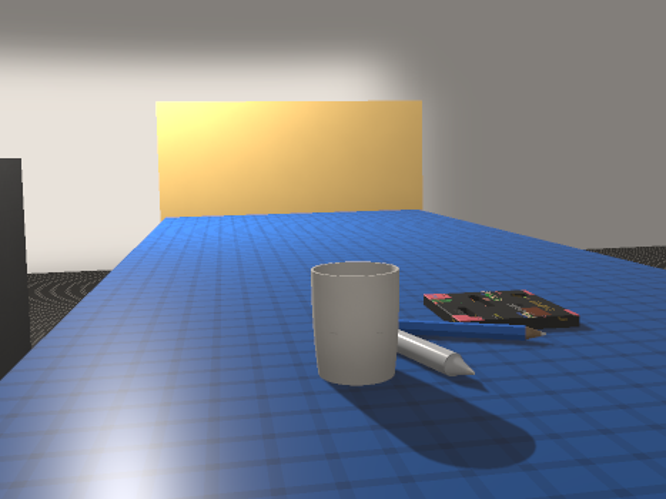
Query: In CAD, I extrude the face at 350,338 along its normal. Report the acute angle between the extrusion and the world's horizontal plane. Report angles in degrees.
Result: Approx. 3 deg
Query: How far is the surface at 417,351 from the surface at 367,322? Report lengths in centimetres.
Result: Approx. 5.3 centimetres
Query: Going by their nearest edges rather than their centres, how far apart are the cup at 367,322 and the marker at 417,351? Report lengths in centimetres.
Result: Approx. 1.4 centimetres
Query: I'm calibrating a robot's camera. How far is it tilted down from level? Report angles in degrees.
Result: Approx. 8 deg
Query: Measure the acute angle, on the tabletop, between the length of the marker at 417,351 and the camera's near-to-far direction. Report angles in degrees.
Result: Approx. 28 deg
